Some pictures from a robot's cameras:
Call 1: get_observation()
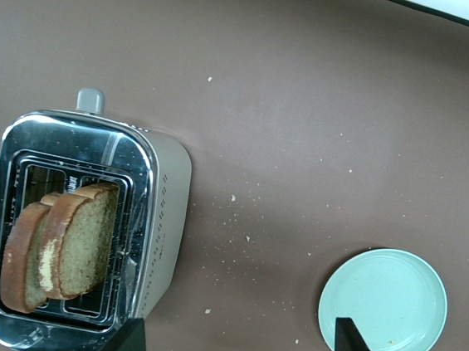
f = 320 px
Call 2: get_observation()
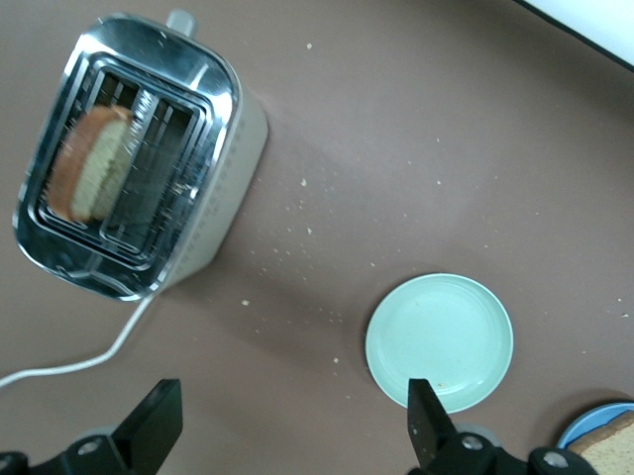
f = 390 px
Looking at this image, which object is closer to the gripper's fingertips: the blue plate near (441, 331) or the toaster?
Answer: The toaster.
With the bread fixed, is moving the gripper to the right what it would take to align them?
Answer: No.
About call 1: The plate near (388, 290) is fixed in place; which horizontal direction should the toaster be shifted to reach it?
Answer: Right.
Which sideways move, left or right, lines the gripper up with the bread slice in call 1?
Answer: Left.
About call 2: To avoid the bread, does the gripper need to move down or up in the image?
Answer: Down.
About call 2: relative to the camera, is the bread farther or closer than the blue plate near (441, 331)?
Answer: Closer.
